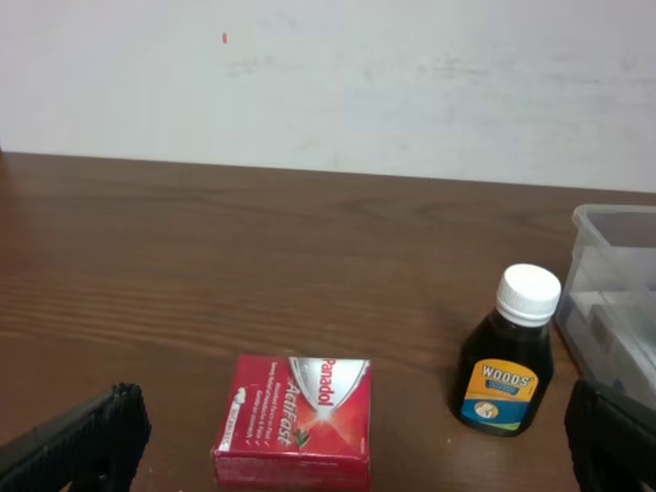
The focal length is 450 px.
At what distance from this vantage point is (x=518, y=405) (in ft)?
0.84

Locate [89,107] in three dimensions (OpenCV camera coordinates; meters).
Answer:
(-0.328, -0.191, 0.621)

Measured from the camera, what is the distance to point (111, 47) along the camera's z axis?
57.5 centimetres

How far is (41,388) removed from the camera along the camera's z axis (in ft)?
1.01

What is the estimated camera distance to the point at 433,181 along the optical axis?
603 mm

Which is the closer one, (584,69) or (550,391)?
(550,391)

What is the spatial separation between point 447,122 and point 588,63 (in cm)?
17.5

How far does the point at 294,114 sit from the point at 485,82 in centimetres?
24.6

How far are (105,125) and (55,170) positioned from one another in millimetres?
91

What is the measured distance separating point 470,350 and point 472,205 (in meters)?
0.32

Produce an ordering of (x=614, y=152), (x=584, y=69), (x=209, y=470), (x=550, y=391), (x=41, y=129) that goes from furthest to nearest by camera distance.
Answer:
1. (x=41, y=129)
2. (x=614, y=152)
3. (x=584, y=69)
4. (x=550, y=391)
5. (x=209, y=470)

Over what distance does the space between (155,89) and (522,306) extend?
551 millimetres

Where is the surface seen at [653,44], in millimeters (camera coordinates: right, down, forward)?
(379, -234, 495)

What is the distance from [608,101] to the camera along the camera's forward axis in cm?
53.3

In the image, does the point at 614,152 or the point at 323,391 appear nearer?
the point at 323,391

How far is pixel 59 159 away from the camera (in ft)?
2.14

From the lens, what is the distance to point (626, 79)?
0.52 meters

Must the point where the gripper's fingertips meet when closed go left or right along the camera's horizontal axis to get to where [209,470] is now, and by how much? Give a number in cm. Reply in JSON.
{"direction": "left", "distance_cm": 7.1}

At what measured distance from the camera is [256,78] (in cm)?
57.3

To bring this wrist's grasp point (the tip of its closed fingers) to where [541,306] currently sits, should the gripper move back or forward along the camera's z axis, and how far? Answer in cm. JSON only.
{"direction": "forward", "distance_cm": 12.8}

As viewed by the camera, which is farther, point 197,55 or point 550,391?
point 197,55

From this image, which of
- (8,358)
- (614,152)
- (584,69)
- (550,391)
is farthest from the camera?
(614,152)

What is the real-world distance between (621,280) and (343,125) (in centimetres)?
39.6

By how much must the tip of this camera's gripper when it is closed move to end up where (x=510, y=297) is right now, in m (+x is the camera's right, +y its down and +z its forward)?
(0.092, -0.007, 0.132)

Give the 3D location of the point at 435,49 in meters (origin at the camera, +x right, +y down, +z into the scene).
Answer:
(0.129, -0.236, 0.528)

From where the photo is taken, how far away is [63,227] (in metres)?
0.49

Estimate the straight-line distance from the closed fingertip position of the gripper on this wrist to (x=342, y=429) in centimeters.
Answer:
16.5
